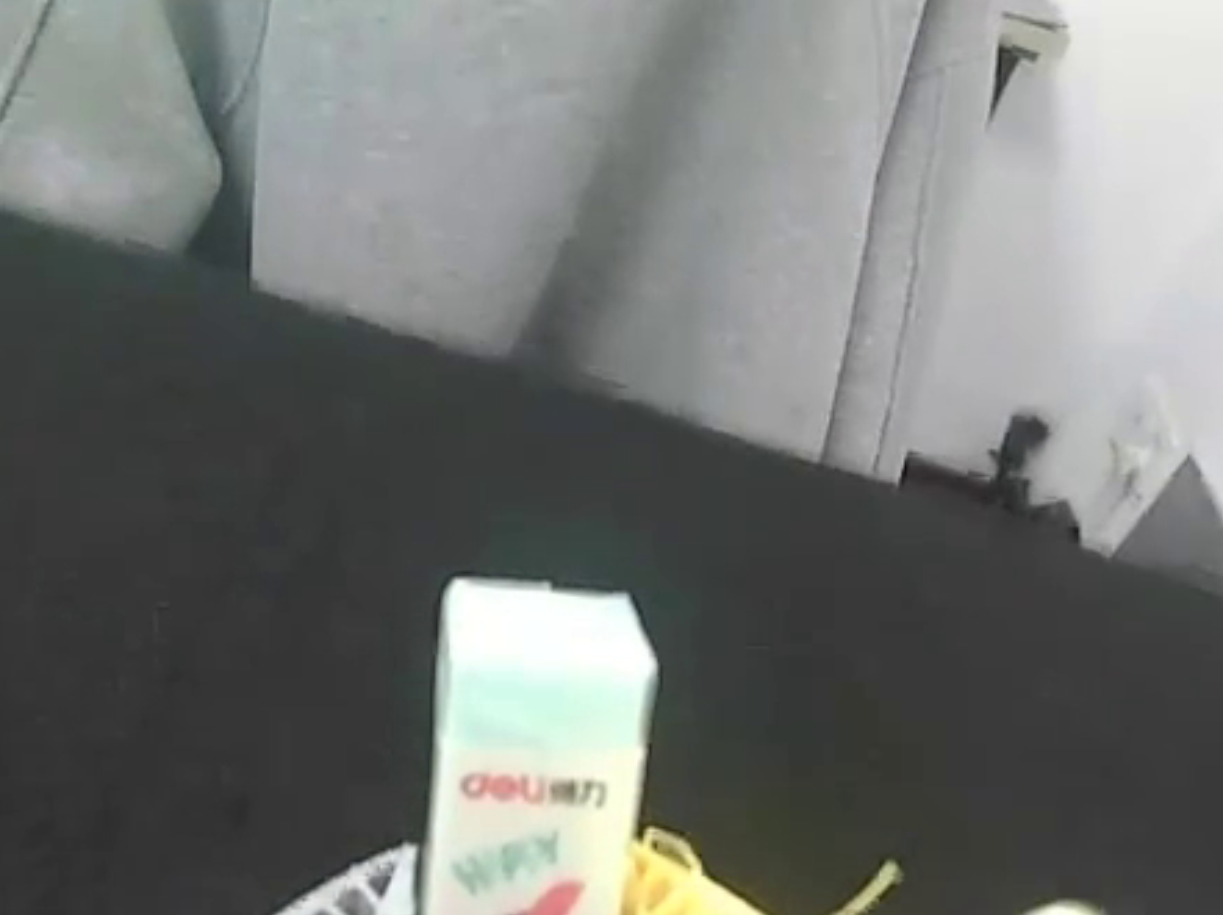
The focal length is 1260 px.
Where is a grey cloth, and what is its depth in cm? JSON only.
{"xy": [644, 148], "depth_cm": 64.3}
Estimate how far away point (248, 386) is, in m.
0.39
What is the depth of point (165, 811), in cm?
27.8
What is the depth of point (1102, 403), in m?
1.74
